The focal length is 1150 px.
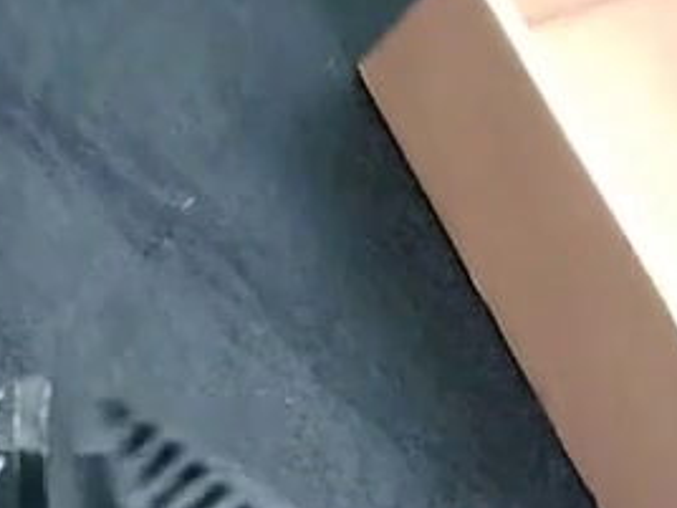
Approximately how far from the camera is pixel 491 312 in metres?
0.231

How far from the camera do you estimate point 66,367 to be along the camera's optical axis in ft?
0.583

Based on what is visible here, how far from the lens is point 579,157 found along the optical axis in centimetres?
20.3

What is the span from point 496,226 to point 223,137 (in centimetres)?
5.4

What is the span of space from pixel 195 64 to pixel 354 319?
0.184ft

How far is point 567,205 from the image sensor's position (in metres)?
0.208

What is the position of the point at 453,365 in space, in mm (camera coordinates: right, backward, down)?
(21, -220, 21)

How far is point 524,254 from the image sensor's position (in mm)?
219

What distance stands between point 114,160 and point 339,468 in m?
0.066

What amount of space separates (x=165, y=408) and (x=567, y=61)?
134 mm

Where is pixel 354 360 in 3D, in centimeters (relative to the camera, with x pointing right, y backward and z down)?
(0.3, -20.8, 1.9)

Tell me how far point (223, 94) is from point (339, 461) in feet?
0.232

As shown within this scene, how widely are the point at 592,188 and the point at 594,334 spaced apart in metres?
0.027

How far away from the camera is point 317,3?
0.237m

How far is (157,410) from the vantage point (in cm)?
18.3

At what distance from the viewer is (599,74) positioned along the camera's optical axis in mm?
273

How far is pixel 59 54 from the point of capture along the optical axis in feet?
0.656

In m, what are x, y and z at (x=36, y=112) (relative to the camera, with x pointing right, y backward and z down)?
(-0.052, -0.193, -0.025)
